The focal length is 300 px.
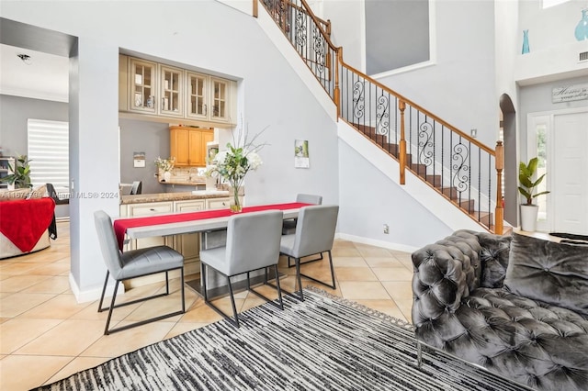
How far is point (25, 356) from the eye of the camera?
6.48 ft

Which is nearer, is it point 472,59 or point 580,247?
point 580,247

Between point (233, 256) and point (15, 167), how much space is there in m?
6.86

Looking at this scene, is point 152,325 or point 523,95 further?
point 523,95

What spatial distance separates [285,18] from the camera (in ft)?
16.7

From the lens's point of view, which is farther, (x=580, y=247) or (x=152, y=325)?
(x=152, y=325)

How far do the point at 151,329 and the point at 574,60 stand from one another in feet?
24.8

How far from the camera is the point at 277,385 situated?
1.69 m

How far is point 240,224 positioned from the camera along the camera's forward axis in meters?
2.25

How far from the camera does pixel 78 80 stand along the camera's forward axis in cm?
278

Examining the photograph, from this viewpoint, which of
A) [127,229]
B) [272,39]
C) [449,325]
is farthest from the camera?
[272,39]

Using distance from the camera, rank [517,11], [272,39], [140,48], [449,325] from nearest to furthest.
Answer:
[449,325], [140,48], [272,39], [517,11]

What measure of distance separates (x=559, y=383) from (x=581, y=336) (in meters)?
0.24

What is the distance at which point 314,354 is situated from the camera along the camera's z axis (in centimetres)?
197

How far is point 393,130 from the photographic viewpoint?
19.3 feet

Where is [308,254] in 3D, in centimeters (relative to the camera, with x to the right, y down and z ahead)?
(14, 57, 288)

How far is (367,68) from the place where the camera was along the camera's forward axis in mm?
6348

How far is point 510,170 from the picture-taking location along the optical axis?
230 inches

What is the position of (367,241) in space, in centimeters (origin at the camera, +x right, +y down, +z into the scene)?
(120, 76, 496)

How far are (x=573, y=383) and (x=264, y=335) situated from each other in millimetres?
1710

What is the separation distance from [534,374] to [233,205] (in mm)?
2618

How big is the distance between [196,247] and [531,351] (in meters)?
3.21

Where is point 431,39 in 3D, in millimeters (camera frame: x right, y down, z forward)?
(2441, -2784, 5352)
